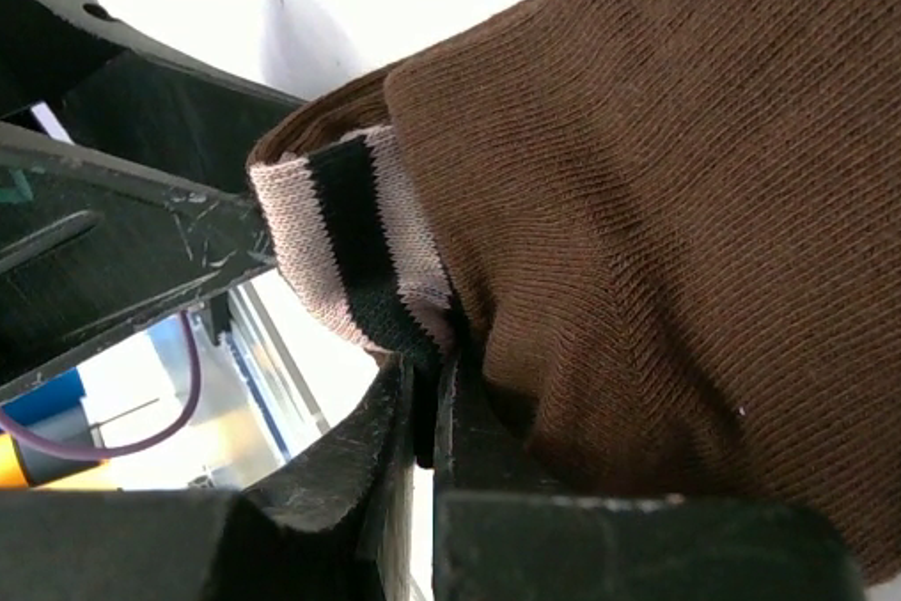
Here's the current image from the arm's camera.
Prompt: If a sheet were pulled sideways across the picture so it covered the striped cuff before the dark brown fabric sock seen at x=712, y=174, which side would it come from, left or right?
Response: left

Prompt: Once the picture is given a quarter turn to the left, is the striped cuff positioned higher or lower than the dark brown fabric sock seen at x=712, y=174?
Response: lower

